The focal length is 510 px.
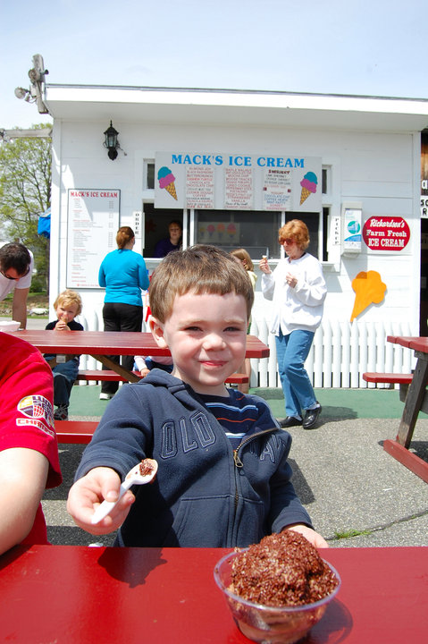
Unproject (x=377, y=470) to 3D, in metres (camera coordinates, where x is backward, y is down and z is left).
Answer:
(-3.97, 1.15, -1.28)

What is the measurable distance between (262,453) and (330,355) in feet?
20.6

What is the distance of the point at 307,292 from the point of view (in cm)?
493

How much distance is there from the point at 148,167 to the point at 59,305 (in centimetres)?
363

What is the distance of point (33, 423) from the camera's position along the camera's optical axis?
3.94 ft

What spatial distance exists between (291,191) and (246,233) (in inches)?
37.4

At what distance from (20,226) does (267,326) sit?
26805mm

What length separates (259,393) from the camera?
696 centimetres

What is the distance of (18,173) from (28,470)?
104 feet

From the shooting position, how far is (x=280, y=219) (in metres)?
8.08

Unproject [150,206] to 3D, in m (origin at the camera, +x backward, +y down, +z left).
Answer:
(-8.60, -1.96, 1.07)

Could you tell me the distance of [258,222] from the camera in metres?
8.08

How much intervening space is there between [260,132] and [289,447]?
7.29 metres

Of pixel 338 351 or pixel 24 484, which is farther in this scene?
pixel 338 351

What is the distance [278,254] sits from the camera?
8062 millimetres

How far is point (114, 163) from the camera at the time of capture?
784 cm

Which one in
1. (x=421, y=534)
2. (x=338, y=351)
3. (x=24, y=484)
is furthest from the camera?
(x=338, y=351)

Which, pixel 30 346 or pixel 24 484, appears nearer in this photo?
pixel 24 484

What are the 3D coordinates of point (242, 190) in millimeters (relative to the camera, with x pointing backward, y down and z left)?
(-7902, -2048, -444)

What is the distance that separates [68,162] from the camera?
25.7ft

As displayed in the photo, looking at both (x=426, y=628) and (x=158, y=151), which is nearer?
(x=426, y=628)

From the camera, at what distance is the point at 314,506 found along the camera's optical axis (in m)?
3.28

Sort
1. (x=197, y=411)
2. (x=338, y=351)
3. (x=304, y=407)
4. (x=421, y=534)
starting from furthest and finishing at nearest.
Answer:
(x=338, y=351) → (x=304, y=407) → (x=421, y=534) → (x=197, y=411)
